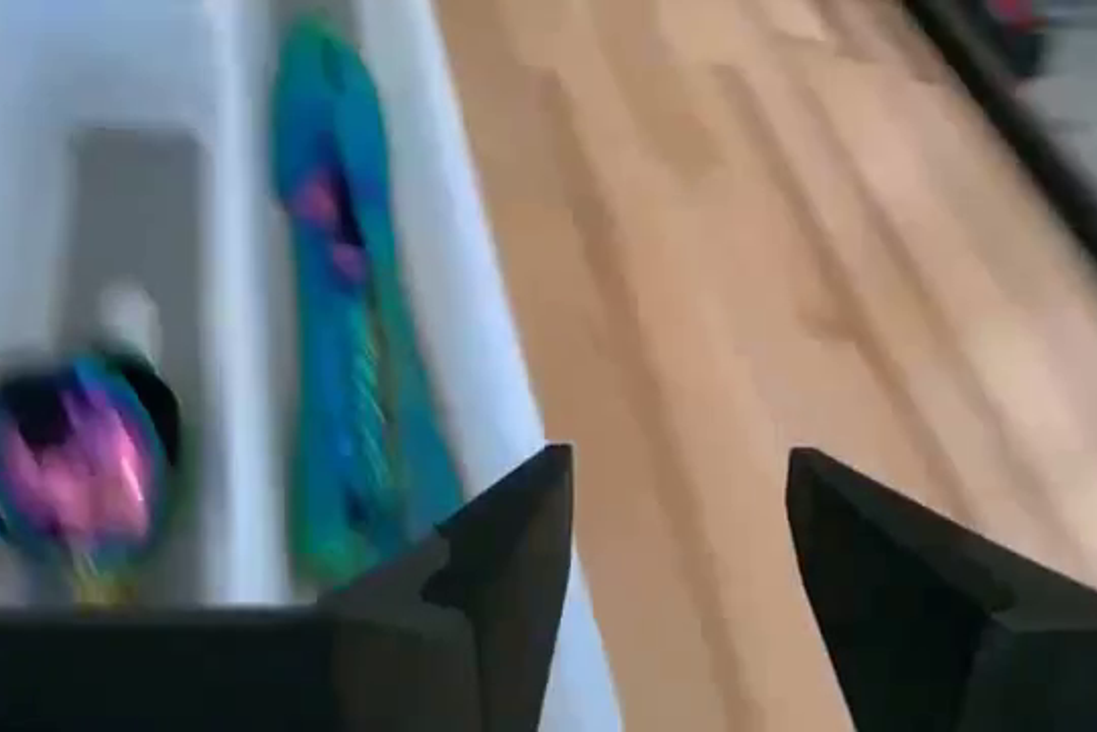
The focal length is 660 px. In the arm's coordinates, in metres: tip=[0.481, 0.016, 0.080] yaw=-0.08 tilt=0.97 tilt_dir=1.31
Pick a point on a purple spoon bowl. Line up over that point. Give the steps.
Purple spoon bowl: pixel (68, 458)
Going straight down, the gripper lands at: (571, 610)
Offset right in the picture ~ -0.114 m
Offset up in the picture ~ 0.014 m
Picture right, in the arm's axes = (cos(yaw), sin(yaw)) = (cos(-0.08), sin(-0.08)) = (0.997, -0.080)
Picture up, in the arm's axes = (-sin(yaw), cos(yaw)) = (0.080, 0.997)
Move = offset right * picture right + offset up * picture up = -0.114 * (0.997, -0.080) + 0.014 * (0.080, 0.997) = (-0.113, 0.023) m
New position = tip + move = (0.481, 0.016) + (-0.113, 0.023) = (0.368, 0.039) m
Length of the move = sqrt((-0.113)**2 + 0.023**2) = 0.115 m
Lined up already (within 0.02 m)? 0.115 >= 0.02, so no
